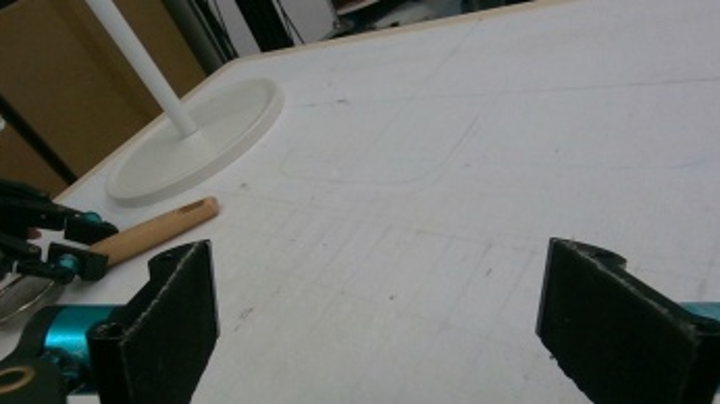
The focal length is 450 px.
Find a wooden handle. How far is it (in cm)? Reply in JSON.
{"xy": [155, 232], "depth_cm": 33.9}
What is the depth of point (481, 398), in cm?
15.8
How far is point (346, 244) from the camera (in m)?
0.252
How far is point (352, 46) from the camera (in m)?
0.495
